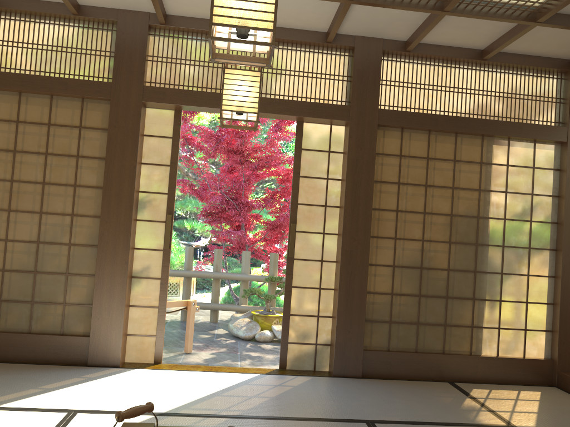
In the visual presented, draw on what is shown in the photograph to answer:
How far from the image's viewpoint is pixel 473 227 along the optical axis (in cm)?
451

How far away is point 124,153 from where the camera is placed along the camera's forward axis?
4.13 m

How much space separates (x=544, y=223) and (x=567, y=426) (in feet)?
6.13

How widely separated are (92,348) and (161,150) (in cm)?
177

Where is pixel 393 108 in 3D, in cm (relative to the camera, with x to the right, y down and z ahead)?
(99, -95, 447)

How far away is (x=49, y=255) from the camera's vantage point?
4.13m

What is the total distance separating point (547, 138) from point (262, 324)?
3.80 meters

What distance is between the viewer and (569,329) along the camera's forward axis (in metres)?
4.47

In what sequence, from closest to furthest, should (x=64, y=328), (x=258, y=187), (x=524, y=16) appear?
(x=524, y=16)
(x=64, y=328)
(x=258, y=187)

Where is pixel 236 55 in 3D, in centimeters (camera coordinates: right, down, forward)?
(-17, -55, 173)

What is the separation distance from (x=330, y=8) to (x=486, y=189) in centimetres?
214

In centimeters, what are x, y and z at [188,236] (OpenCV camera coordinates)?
(-201, 48, 1034)

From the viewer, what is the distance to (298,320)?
443 cm

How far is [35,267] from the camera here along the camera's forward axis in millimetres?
4113

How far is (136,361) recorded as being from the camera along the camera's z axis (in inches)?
168

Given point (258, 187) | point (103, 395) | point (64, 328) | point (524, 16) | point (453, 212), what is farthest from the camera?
point (258, 187)

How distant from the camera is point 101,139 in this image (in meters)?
4.21

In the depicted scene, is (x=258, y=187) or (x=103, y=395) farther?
(x=258, y=187)

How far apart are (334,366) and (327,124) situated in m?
2.15

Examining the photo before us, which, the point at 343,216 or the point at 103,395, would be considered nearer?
the point at 103,395

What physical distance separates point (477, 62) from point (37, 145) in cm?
396

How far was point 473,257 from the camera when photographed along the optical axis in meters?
4.50

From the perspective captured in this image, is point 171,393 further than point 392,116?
No
